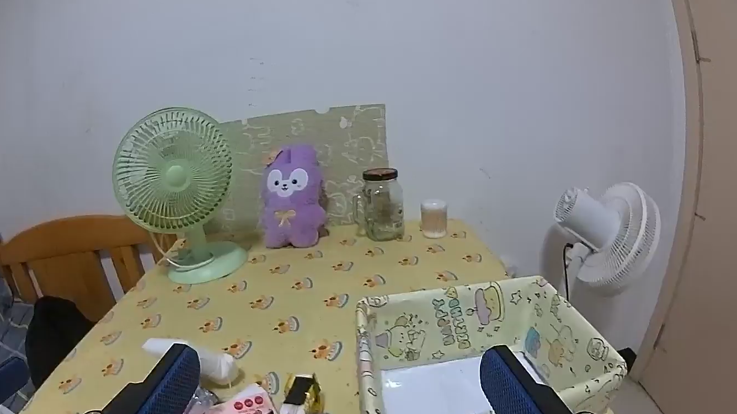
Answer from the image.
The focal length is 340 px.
[request] Checking: how far is the small cup from my camera right now?
[reply] 0.678 meters.
[request] Judging by the image, how wide do you think the purple plush toy is?
[reply] 0.126 meters.
[request] How far is the green desk fan located at <171, 168> from me, looking through this camera?
[reply] 0.488 meters.
[request] Tell me the distance from the viewpoint to the white fan located at <615, 231>.
[reply] 0.595 meters.
